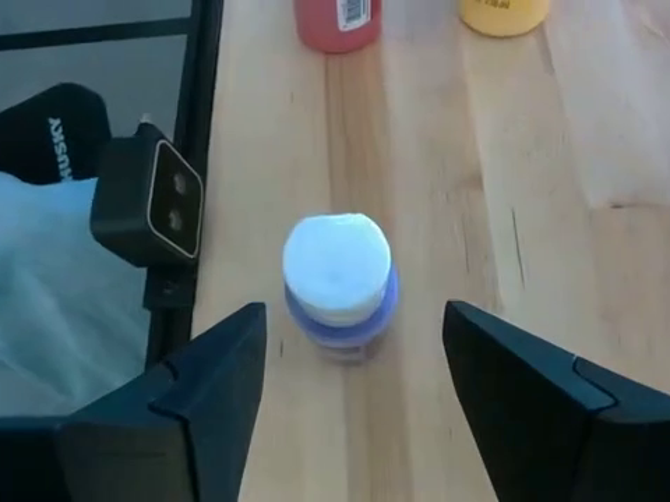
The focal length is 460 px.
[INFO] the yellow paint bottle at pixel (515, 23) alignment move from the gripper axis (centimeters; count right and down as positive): [9, -8]
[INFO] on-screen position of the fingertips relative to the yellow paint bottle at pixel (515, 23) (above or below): below
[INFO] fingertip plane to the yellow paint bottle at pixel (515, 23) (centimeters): 17
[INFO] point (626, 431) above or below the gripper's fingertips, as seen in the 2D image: below
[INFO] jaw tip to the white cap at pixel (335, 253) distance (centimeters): 2
